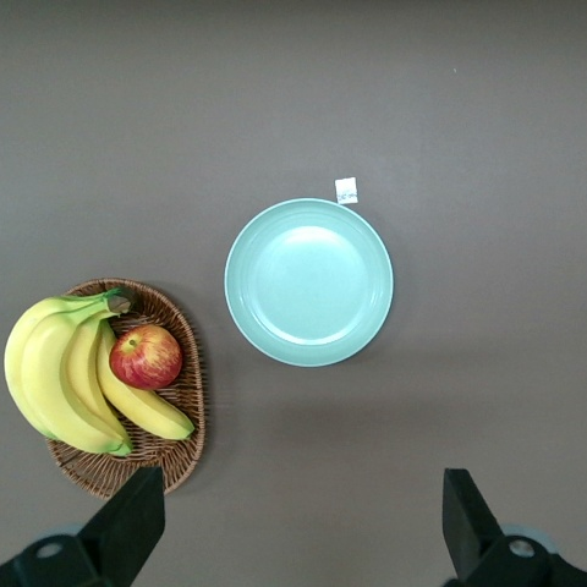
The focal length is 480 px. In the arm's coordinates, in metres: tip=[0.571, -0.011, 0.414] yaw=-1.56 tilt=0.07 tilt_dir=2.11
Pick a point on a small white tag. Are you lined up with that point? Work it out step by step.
Small white tag: at (347, 188)
Spot straight below the gripper: (347, 308)
Offset right in the image ≈ 0.003 m
Offset up in the image ≈ 0.142 m
Image right, in the arm's axes = (cos(yaw), sin(yaw)) = (cos(-1.56), sin(-1.56)) = (0.011, -1.000)
Image up, in the arm's axes = (-sin(yaw), cos(yaw)) = (1.000, 0.011)
Move = offset right × image right + offset up × image up = 0.003 × (0.011, -1.000) + 0.142 × (1.000, 0.011) = (0.142, -0.001) m
New position = tip + move = (0.571, -0.011) + (0.142, -0.001) = (0.713, -0.012) m
Length of the move = √(0.142² + (-0.001)²) = 0.142 m
Lined up (within 0.02 m)? 0.142 ≥ 0.02, so no
